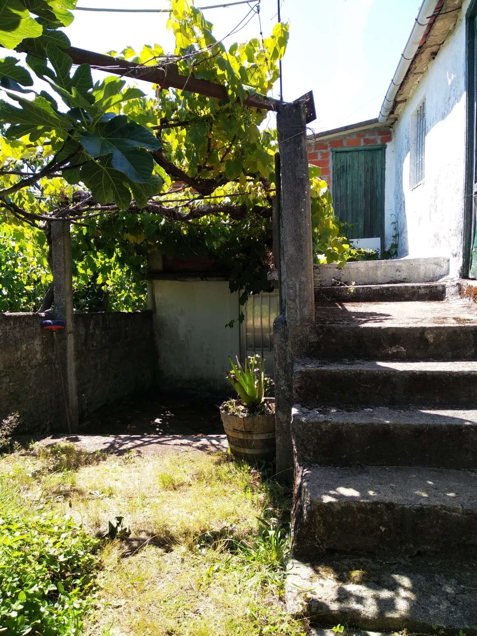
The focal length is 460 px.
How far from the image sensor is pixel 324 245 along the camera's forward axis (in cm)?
498

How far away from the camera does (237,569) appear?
2.35m

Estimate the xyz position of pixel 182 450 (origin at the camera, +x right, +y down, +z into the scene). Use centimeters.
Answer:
(-55, 130, 450)

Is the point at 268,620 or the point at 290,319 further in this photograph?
the point at 290,319

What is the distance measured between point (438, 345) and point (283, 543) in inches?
67.3

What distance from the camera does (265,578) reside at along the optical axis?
2.22m

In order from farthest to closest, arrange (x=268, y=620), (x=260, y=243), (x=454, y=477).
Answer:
(x=260, y=243), (x=454, y=477), (x=268, y=620)

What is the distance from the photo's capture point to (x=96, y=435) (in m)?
5.55

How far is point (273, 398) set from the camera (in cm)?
410

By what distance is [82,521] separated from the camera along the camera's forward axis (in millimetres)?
2727

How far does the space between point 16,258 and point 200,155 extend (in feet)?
11.4

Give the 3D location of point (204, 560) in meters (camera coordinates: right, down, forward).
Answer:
(-0.18, 1.30, 2.46)

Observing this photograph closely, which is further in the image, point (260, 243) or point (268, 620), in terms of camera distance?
point (260, 243)

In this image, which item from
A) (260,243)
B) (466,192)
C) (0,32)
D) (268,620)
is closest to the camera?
(0,32)

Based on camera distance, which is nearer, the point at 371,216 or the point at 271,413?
the point at 271,413

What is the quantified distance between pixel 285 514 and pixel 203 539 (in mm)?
553

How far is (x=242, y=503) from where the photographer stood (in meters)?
3.06

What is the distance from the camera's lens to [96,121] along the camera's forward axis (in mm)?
1603

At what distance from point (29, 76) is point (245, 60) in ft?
8.36

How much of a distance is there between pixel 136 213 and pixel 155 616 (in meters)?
5.17

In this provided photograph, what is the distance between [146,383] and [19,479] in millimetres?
5016

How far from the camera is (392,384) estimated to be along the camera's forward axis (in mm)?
2867

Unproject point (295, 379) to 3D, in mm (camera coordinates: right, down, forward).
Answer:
(363, 392, 2934)
